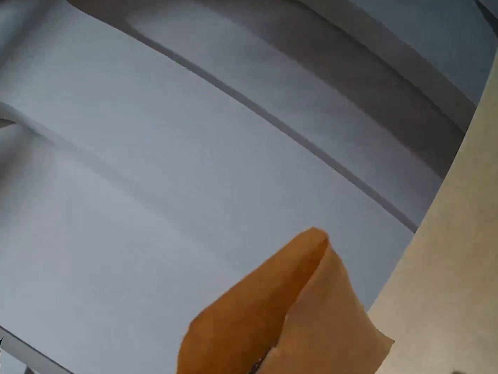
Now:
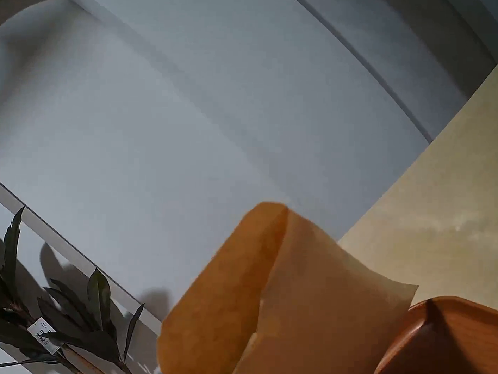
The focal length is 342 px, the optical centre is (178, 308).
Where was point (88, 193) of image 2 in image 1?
[66, 310]
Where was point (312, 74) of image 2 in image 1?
[262, 170]
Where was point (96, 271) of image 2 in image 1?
out of view
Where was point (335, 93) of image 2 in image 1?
[287, 182]
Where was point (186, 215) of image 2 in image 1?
[165, 316]
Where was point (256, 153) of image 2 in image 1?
[222, 250]
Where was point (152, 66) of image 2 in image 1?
[112, 183]
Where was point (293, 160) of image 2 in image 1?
[258, 252]
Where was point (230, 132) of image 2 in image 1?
[194, 235]
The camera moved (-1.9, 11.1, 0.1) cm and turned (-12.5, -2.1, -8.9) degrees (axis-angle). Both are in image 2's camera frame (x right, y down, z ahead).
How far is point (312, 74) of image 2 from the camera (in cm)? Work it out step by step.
Match in image 1: (262, 170)
Lens distortion: too large to triangulate
Depth by eye ≈ 116.5 cm
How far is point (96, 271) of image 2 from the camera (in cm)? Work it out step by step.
Match in image 1: out of view, so can't triangulate
Depth by eye ≈ 121.0 cm
